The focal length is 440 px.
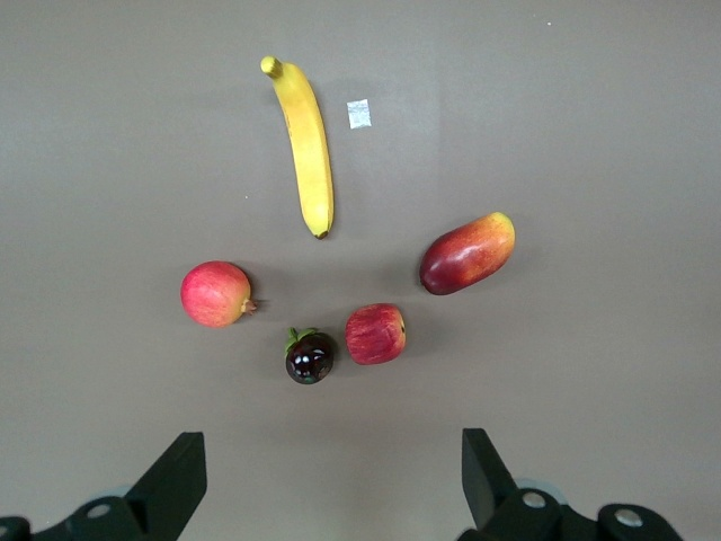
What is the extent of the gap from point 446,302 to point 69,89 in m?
0.515

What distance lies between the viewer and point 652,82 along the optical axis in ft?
1.577

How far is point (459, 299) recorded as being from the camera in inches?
21.48

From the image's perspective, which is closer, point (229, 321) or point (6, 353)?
point (229, 321)

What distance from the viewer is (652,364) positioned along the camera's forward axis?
0.554 meters

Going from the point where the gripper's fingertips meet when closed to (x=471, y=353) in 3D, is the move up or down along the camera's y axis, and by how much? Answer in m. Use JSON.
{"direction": "down", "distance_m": 0.038}

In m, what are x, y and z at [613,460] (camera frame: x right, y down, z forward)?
(0.338, 0.251, 0.587)

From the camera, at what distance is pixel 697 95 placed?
48.2 cm

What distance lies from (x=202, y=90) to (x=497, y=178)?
357 millimetres

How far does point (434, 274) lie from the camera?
490 millimetres

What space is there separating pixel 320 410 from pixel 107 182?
395 millimetres

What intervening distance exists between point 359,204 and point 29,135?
40.5 centimetres

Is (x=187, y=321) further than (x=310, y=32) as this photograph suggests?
Yes

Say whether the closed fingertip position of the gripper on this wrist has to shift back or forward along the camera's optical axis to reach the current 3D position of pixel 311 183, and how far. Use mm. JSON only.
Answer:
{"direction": "forward", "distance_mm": 320}

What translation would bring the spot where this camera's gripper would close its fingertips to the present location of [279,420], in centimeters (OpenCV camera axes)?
(-10.4, 13.6, 43.0)

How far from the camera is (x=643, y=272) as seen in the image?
20.79 inches

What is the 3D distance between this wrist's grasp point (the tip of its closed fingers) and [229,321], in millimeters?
374

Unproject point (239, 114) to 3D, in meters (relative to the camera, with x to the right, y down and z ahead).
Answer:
(-0.145, -0.187, 0.506)

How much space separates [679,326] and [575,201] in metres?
0.212

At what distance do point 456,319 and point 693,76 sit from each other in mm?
376

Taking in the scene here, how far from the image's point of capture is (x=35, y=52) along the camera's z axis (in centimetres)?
49.8

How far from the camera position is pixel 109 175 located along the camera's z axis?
52.7 centimetres

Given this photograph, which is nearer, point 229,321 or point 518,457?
point 229,321

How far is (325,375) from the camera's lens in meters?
0.532

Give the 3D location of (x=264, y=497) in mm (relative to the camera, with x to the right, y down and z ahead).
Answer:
(-143, 319, 623)
